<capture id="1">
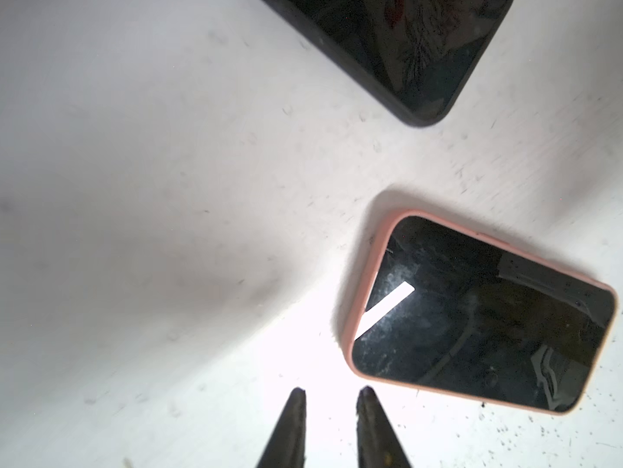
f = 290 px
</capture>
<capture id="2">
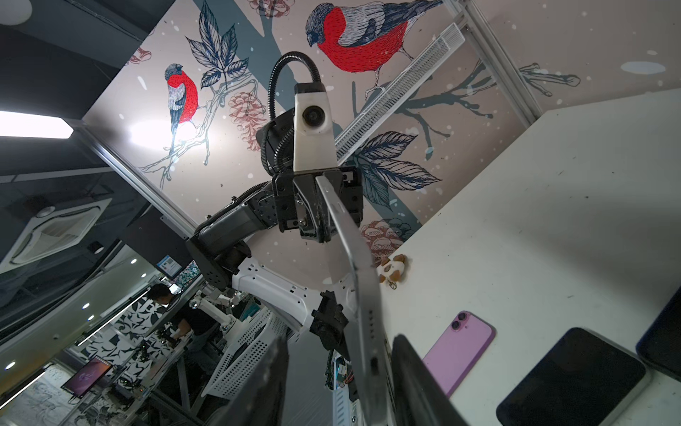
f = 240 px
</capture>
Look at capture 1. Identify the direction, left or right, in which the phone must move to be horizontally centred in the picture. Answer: Left.
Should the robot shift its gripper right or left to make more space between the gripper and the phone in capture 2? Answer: Left.
